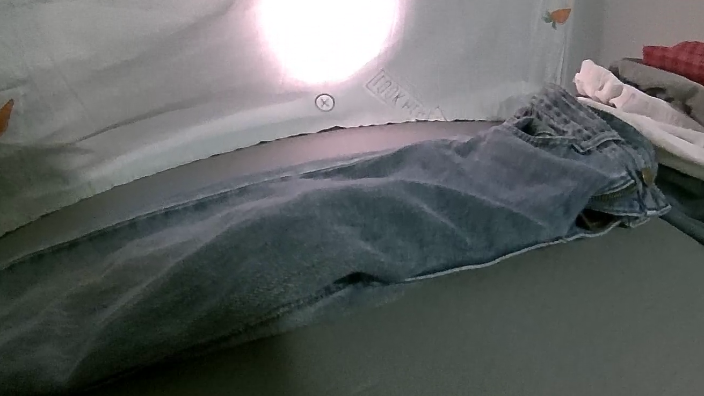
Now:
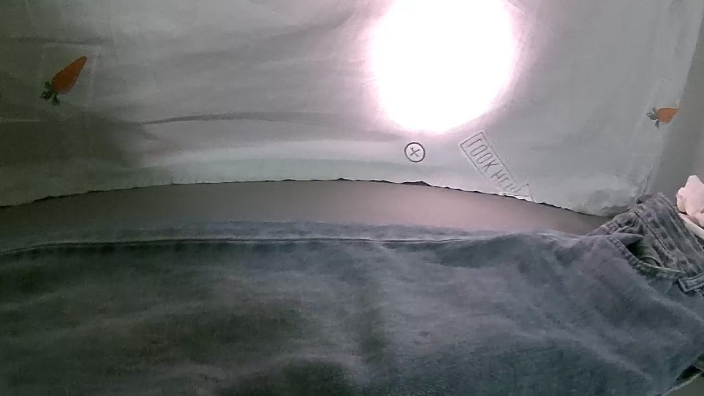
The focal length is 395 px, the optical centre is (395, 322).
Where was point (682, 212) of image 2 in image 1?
[583, 95]
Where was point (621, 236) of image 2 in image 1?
[514, 122]
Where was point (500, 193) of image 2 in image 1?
[412, 120]
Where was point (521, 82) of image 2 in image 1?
[409, 16]
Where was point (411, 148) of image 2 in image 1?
[320, 99]
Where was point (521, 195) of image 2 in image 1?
[433, 118]
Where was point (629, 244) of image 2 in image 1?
[522, 127]
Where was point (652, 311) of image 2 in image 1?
[543, 171]
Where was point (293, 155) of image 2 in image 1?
[213, 132]
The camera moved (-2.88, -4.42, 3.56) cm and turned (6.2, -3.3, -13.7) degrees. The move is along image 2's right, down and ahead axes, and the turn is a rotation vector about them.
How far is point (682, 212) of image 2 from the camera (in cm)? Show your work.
Same point in image 1: (583, 95)
Lens distortion: too large to triangulate
Estimated depth ≈ 36.3 cm
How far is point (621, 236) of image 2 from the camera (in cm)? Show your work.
Same point in image 1: (514, 122)
Lens distortion: too large to triangulate
Estimated depth ≈ 29.9 cm
